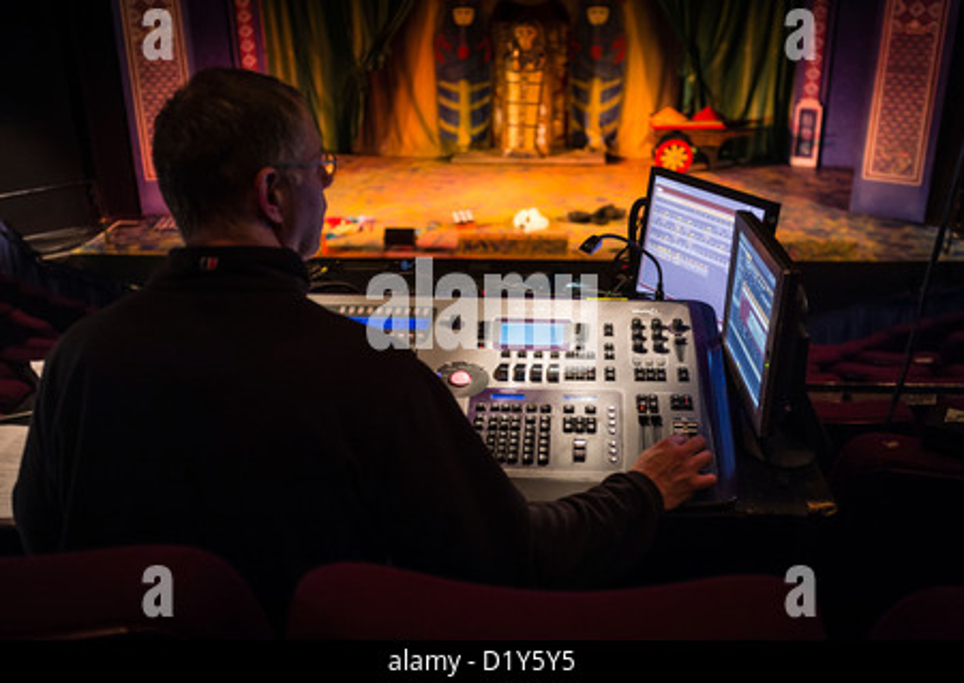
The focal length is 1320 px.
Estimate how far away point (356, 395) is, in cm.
150.2
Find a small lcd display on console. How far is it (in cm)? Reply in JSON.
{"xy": [532, 335], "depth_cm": 212.6}
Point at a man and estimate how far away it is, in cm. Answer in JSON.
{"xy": [290, 397], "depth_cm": 149.9}
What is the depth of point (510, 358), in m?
2.084
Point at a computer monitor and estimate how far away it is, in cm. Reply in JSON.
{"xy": [765, 339], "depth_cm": 189.4}
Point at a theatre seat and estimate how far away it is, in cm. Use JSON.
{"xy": [536, 611], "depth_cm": 123.5}
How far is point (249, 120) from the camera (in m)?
1.569
